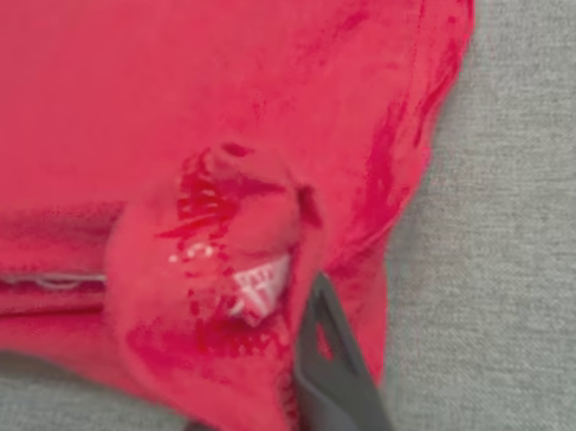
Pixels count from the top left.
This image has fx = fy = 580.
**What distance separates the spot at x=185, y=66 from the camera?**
19cm

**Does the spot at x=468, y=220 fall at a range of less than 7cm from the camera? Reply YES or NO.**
NO

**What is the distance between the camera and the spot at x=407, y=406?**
13cm

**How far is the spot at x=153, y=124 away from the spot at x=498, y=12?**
11cm

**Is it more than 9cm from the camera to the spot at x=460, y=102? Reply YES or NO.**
YES

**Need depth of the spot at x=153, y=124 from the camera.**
18cm

